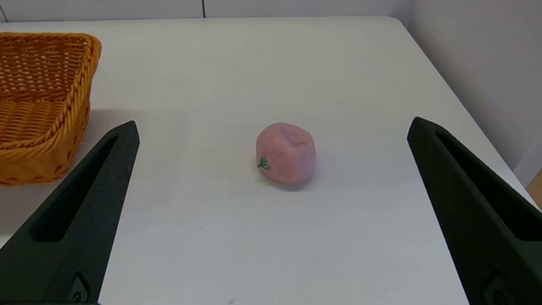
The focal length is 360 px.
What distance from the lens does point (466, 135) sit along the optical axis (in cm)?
47.4

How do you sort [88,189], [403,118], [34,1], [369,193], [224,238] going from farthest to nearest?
1. [34,1]
2. [403,118]
3. [369,193]
4. [224,238]
5. [88,189]

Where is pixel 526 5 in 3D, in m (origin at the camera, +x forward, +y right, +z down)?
(0.450, 0.296, -0.171)

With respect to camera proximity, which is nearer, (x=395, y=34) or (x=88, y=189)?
(x=88, y=189)

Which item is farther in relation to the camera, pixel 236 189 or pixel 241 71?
pixel 241 71

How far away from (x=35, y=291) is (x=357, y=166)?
0.38 m

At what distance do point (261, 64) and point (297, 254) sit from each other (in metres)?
0.32

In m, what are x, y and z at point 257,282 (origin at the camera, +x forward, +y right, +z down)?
(0.304, -0.012, 0.111)

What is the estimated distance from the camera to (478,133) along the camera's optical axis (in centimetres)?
47.8

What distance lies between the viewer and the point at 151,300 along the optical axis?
27.8cm

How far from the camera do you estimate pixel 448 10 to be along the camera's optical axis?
1.902 ft

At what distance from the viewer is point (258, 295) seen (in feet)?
0.97

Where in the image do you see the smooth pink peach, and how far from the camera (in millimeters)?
[285,153], 361 millimeters

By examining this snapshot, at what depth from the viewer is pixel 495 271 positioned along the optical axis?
8.6cm

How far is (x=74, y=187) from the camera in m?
0.09

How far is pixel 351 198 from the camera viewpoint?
1.252 ft

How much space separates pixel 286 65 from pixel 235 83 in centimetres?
9.2

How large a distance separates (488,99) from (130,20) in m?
0.59
